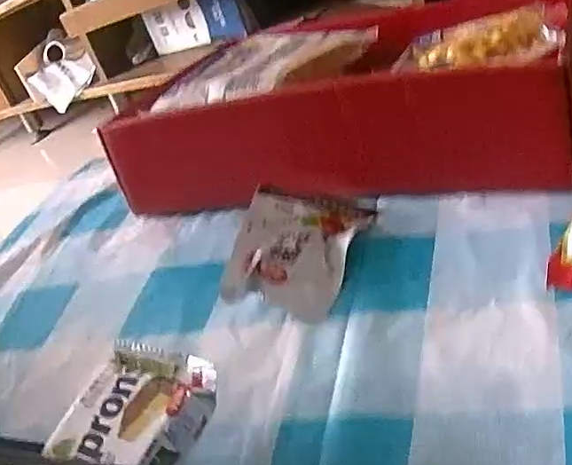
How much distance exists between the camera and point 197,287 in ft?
1.153

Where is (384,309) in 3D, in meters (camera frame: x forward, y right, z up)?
(0.288, 0.043, -0.034)

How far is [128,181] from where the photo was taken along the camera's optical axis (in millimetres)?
427

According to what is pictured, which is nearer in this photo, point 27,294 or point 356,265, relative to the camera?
point 356,265

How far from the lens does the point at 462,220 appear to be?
1.059 feet

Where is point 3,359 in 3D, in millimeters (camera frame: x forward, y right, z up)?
(369, -172, -67)

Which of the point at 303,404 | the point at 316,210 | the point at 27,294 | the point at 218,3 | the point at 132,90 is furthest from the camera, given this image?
the point at 132,90

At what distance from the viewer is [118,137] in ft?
1.344

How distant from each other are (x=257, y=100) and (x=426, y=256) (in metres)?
0.126

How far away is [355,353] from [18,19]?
1.595 meters

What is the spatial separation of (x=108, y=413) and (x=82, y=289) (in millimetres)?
175

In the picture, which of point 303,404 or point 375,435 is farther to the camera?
point 303,404

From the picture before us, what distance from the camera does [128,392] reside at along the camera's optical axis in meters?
0.237

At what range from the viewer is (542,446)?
206mm

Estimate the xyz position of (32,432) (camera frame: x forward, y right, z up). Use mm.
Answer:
(307, -132, -93)

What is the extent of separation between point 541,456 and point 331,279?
0.136 m

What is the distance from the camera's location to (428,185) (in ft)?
1.128

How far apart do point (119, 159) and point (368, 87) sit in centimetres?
17.6

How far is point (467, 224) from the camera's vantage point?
31.8 cm

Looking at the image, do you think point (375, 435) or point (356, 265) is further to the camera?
point (356, 265)

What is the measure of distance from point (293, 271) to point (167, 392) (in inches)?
3.97

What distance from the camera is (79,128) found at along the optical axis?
1596 millimetres

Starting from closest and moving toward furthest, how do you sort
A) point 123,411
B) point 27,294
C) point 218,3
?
point 123,411, point 27,294, point 218,3
